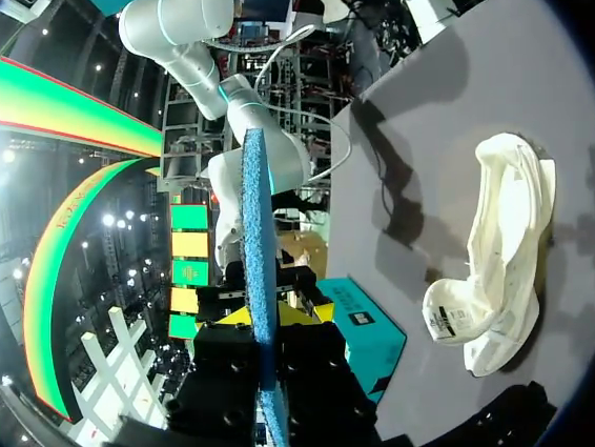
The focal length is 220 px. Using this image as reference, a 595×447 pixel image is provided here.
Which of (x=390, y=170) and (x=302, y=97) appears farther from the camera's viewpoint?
(x=302, y=97)

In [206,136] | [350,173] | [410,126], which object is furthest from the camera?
[206,136]

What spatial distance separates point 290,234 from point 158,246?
5.182m

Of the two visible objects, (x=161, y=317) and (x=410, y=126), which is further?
(x=161, y=317)

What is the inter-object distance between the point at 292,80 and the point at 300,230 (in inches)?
101.45

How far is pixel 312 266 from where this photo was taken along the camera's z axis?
2840 millimetres

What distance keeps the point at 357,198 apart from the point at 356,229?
101 millimetres

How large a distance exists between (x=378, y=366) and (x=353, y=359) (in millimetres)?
86

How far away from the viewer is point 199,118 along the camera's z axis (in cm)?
194.0

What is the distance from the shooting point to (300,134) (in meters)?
2.238

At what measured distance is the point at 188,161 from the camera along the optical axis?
2.018 meters

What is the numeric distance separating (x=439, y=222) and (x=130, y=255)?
6950mm

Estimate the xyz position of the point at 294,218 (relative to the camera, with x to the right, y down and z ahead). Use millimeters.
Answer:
(-50, -101, 4258)

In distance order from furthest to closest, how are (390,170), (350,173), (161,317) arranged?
(161,317)
(350,173)
(390,170)

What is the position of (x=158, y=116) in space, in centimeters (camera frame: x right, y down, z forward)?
(-408.5, -322.1, 512.2)

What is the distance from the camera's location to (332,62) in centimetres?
222.5

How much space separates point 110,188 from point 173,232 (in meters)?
2.860

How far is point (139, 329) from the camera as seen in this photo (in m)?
4.363

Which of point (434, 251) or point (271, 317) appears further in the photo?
point (434, 251)

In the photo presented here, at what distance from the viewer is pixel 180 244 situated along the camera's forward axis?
21.437ft

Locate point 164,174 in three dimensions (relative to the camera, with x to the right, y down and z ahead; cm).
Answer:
(-136.1, -51.2, 196.3)

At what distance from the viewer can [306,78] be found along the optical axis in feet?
6.982

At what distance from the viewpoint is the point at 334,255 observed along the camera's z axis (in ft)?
3.009
